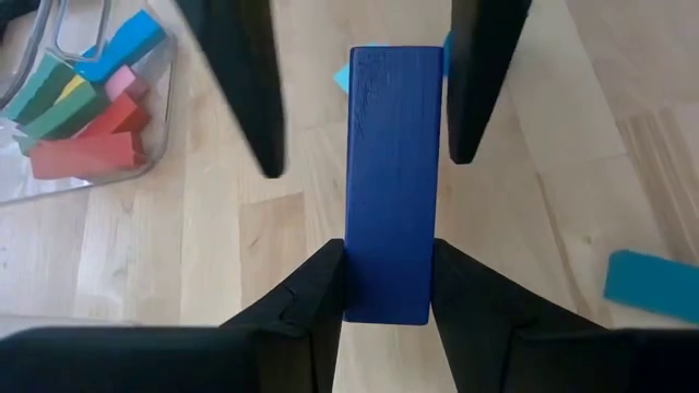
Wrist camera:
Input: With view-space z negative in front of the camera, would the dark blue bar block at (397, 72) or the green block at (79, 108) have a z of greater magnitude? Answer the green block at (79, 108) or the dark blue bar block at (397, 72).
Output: the green block
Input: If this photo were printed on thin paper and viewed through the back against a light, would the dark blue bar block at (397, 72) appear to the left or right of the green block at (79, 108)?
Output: left
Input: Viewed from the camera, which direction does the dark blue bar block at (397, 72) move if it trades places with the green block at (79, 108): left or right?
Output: left
